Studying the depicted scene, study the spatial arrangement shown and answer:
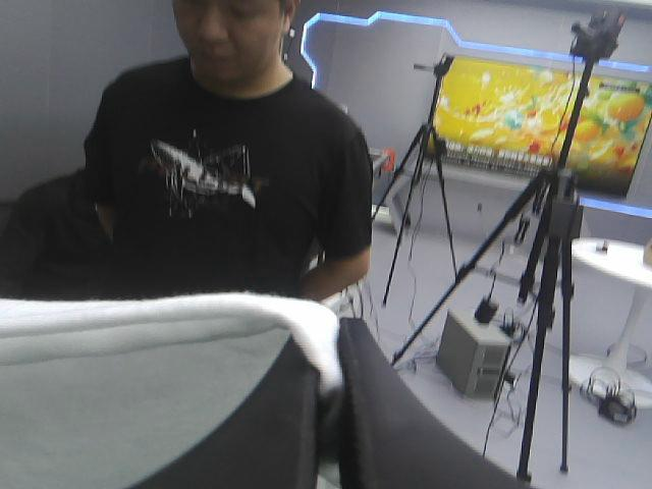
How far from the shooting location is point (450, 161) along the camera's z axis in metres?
5.185

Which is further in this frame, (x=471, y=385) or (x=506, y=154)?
(x=506, y=154)

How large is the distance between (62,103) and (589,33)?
293.4 centimetres

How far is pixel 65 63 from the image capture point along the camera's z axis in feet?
10.039

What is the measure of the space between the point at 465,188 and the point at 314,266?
458.7 centimetres

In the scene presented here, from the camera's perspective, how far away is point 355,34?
4930 mm

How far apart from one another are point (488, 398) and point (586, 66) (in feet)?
4.567

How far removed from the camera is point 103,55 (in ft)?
10.766

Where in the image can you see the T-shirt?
(154,346)

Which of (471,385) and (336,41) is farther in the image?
(336,41)

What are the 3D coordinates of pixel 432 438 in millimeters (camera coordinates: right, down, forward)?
(15, 31, 71)

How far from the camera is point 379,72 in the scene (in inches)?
195.44

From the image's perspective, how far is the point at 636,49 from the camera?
4.652 metres

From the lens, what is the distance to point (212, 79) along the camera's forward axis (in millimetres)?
676

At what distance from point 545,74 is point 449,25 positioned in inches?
40.79

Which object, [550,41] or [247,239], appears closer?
[247,239]

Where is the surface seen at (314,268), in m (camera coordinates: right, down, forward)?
(-0.017, 0.077, 0.812)

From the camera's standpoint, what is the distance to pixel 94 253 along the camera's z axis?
1.627 m
